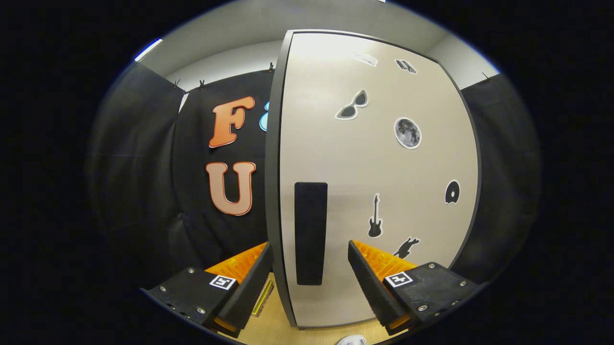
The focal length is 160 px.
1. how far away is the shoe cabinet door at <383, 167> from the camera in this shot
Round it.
7 in.
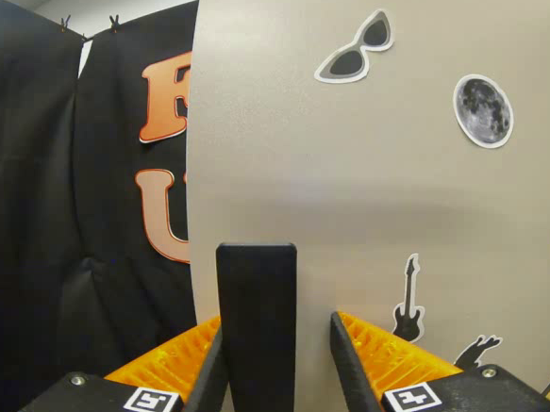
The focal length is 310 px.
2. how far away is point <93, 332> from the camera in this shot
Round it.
34 in.
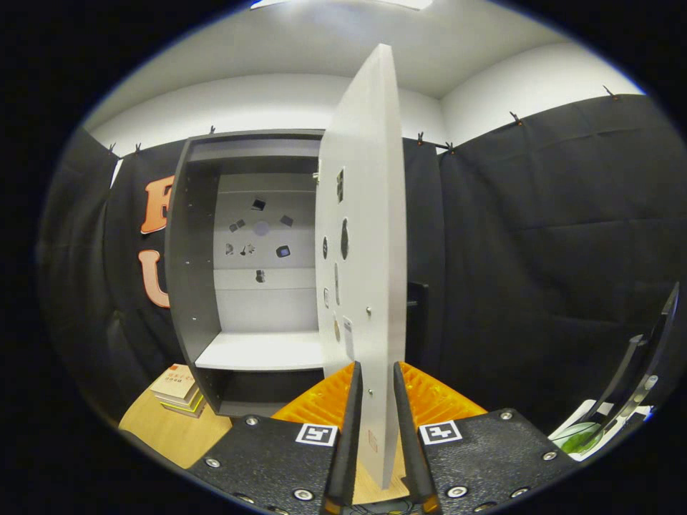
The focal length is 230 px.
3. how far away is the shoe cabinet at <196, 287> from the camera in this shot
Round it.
22 in.
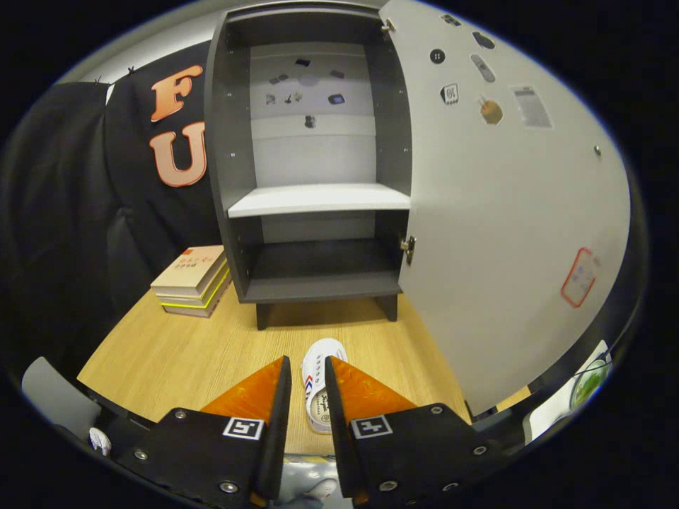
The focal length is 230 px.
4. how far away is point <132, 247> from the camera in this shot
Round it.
31 in.
